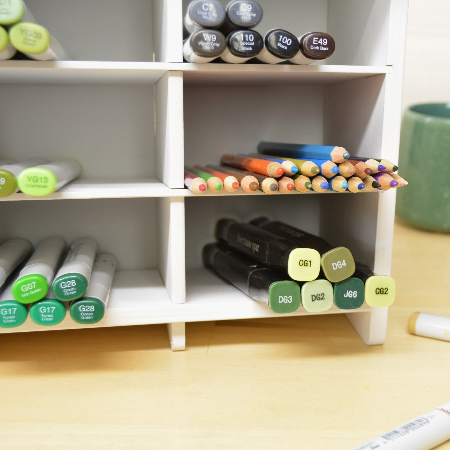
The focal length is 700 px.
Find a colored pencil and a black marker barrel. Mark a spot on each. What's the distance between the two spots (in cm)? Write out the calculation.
Colored pencil: at (304, 150), depth ≈ 34.7 cm
Black marker barrel: at (270, 249), depth ≈ 34.6 cm
Offset across the image ≈ 5.2 cm
Depth offset = 34.7 - 34.6 = 0.1 cm
Straight-line distance = sqrt(offset across the image^2 + depth offset^2) = sqrt(5.2^2 + 0.1^2) = 5.2 cm
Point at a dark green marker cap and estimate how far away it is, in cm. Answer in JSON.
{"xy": [69, 286], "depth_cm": 31.1}
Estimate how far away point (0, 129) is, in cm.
37.9
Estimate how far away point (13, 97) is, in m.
0.377
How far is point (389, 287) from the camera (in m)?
0.326
